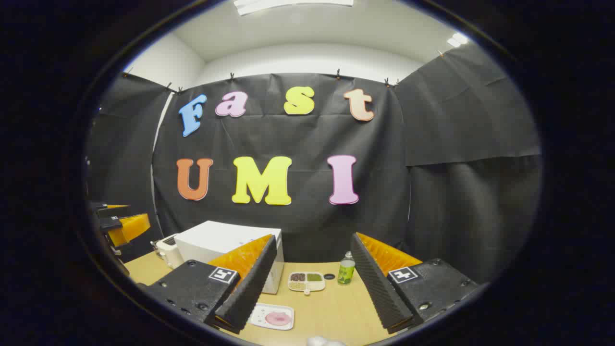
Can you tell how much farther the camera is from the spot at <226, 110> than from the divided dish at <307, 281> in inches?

about 12.0 inches

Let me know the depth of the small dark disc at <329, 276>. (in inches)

about 23.1 inches

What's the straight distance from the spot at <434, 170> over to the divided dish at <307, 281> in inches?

about 35.7 inches

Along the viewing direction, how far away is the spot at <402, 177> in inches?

about 33.9 inches

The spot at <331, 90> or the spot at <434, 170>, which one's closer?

the spot at <434, 170>

